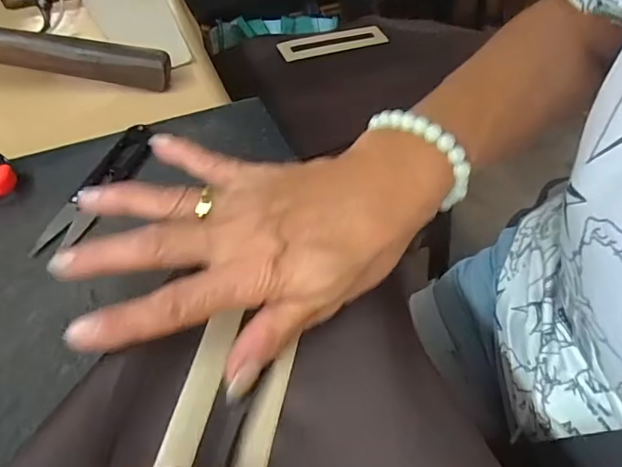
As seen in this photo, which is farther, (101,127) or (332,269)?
(101,127)

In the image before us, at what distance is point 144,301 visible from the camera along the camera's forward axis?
0.673ft

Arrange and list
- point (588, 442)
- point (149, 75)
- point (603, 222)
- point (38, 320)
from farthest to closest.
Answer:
1. point (149, 75)
2. point (588, 442)
3. point (38, 320)
4. point (603, 222)

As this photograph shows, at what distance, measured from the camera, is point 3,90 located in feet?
1.297

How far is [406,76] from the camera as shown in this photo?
0.633 metres

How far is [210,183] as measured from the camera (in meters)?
0.240

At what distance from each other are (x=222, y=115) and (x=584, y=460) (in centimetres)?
30.1

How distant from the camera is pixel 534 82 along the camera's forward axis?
0.251 metres

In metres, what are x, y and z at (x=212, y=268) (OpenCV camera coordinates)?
(-0.041, 0.014, 0.211)

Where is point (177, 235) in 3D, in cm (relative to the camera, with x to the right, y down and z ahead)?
(-5.8, 0.0, 21.7)

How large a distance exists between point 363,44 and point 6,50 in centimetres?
45.8

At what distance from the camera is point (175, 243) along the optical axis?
0.216m

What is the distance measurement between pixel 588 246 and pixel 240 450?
0.549 feet

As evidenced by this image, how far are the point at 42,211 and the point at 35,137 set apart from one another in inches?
5.70

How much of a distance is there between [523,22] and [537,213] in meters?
0.165

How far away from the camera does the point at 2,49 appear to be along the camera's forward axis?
1.170 feet

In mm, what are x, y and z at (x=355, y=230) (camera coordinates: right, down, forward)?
(19, -2, 209)

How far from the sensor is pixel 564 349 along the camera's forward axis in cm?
31.5

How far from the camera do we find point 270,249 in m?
0.206

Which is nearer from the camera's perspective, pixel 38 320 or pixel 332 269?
pixel 332 269

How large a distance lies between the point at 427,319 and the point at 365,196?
214 mm

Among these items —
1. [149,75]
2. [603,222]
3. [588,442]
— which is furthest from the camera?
[149,75]
